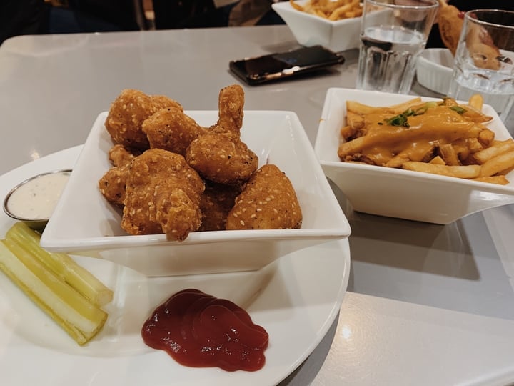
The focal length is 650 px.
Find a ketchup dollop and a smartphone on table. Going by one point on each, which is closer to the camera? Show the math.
Ketchup dollop: pixel (205, 333), depth: about 34.1 cm
Smartphone on table: pixel (285, 64), depth: about 72.7 cm
Depths: 34.1 < 72.7
Answer: ketchup dollop
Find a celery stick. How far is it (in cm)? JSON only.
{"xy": [61, 265], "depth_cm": 38.3}
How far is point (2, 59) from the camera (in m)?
0.752
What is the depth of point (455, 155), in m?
0.430
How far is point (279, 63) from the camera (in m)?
0.730
